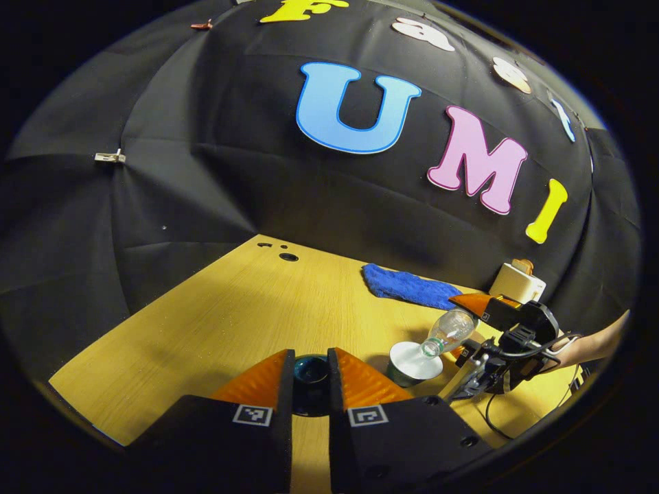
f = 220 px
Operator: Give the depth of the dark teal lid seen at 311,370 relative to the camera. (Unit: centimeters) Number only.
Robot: 11.9
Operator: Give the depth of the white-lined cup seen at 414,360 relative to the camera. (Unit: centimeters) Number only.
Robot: 22.3
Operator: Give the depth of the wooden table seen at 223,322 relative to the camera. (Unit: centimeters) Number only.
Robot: 25.9
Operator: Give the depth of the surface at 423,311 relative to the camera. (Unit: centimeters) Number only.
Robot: 46.7
